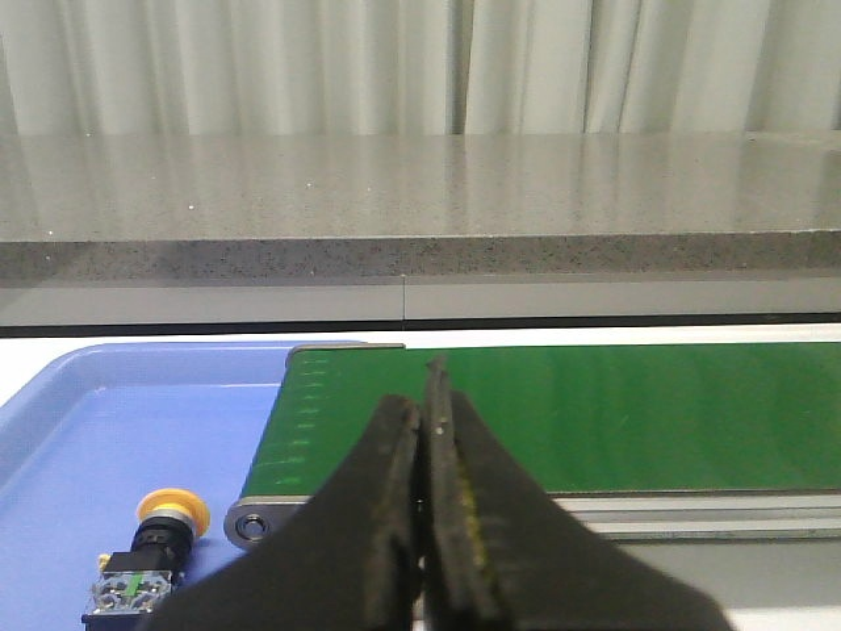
(1) distance left right from fingers to the button at x=151, y=552, in mm? A rough figure will do. Return JSON. Count right as positive.
Solution: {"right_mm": -125}
(2) Tell me the up/down offset of the button at x=151, y=552 relative to the end effector's line of sight in the wrist image. (Unit: mm) A rough figure will do. Return JSON. Positive means up.
Solution: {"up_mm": -153}
(3) Check whether the blue tray at x=92, y=421 sits less than 300 millimetres away from the jaw tips. Return JSON.
Solution: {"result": false}
(4) How far forward along the tool axis does the button at x=151, y=552 sit relative to the gripper's fingertips, in mm? A rough figure will do. Return JSON.
Solution: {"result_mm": 150}
